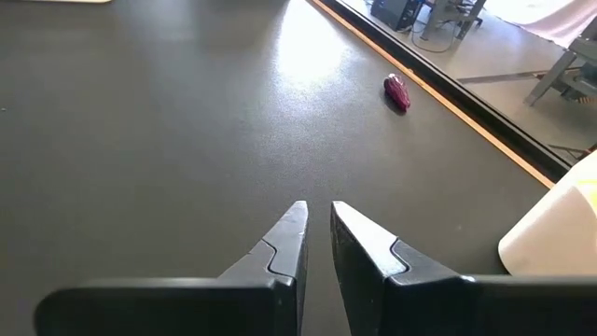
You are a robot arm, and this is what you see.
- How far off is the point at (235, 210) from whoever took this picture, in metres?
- About 0.210 metres.
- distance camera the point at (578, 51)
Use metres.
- About 2.238 metres.
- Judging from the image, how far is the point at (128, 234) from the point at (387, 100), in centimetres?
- About 29.8 centimetres.
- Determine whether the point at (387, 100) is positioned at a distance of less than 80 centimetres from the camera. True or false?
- True.
